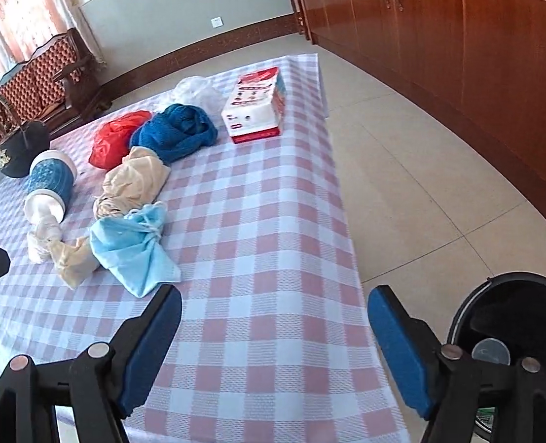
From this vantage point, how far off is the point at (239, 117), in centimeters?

27.1 centimeters

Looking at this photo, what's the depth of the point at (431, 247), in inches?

26.3 inches

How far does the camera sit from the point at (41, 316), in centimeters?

20.4 centimeters

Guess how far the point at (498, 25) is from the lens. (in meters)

0.485 meters

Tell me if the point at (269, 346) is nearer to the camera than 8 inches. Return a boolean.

true

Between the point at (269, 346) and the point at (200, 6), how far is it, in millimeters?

2725 millimeters

